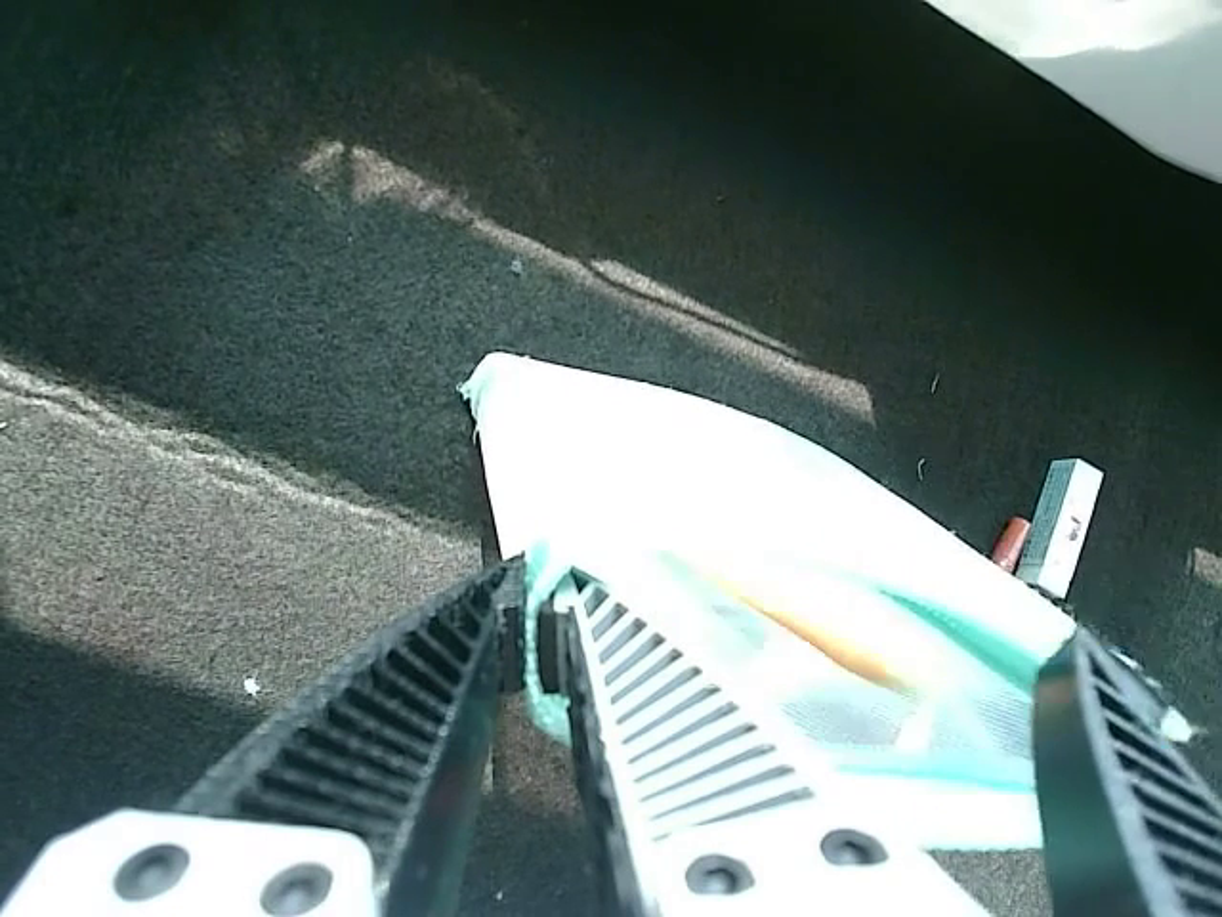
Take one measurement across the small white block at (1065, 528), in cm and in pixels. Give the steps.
Real span ≈ 2.2 cm
Opposite edges: (1034, 518), (1084, 535)
Apparent span = sqrt((1084 - 1034)^2 + (535 - 518)^2) = 53 px
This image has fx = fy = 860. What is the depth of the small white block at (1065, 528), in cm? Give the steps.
Distance from the camera = focal length * real span / apparent span = 860 * 2.2 / 53 = 35.7 cm
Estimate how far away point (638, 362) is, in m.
0.326
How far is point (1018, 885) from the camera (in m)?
0.340
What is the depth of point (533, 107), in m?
0.326
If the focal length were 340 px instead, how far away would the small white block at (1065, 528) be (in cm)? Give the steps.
Distance from the camera = focal length * real span / apparent span = 340 * 2.2 / 53 = 14.1 cm
